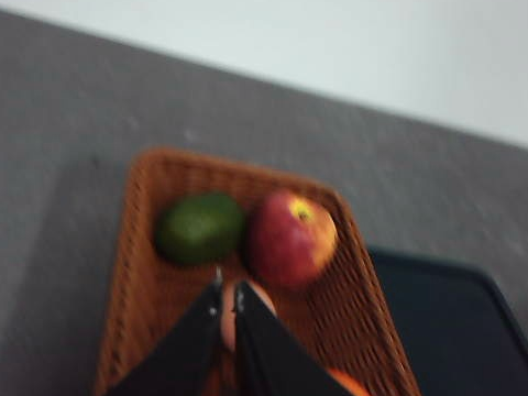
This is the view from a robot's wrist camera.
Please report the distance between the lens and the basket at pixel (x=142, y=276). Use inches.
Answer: It's 13.3 in away.
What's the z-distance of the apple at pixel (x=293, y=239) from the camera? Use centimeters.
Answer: Close to 37.6 cm.
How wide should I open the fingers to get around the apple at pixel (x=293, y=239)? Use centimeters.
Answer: Looks like 7.2 cm.
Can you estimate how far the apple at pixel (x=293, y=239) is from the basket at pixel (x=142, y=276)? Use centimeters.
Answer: Looks like 11.5 cm.
